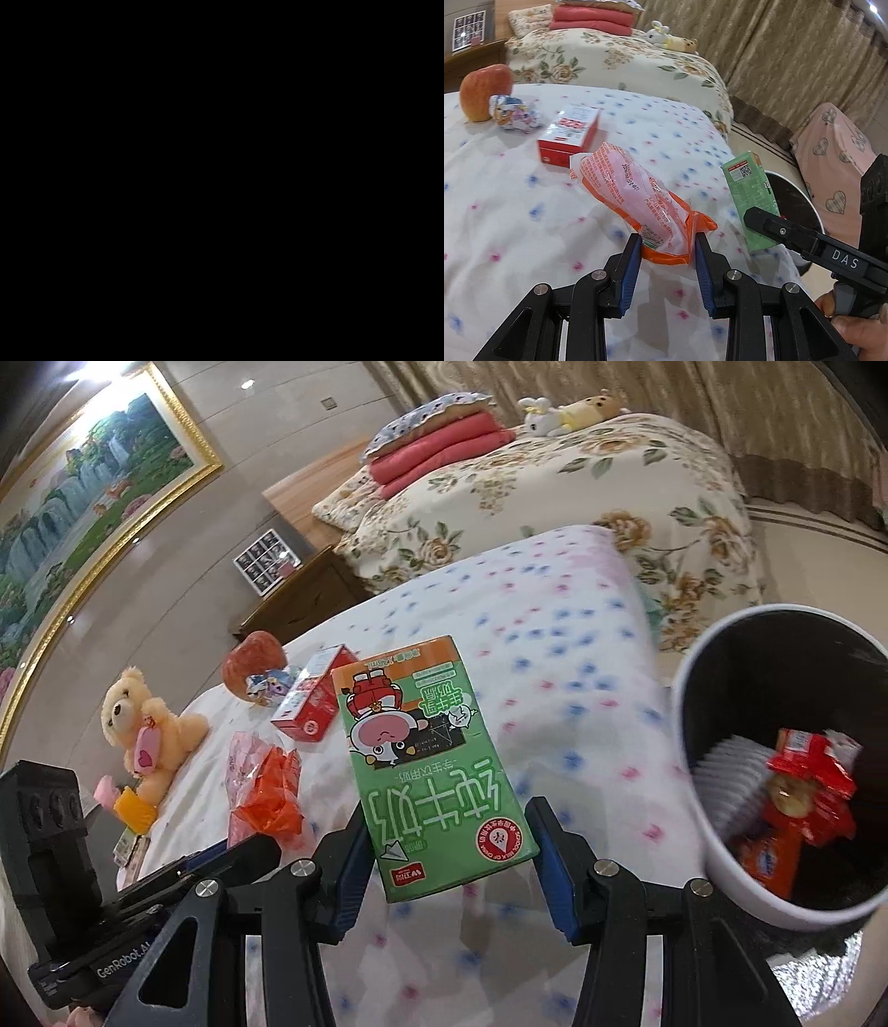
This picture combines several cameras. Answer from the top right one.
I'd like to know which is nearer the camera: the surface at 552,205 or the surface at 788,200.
The surface at 552,205.
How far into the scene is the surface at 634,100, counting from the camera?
34.7 cm.
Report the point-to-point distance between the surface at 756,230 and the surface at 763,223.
0.9 cm.
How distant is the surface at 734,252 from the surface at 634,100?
30.4 cm.
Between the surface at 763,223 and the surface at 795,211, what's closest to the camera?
The surface at 763,223.
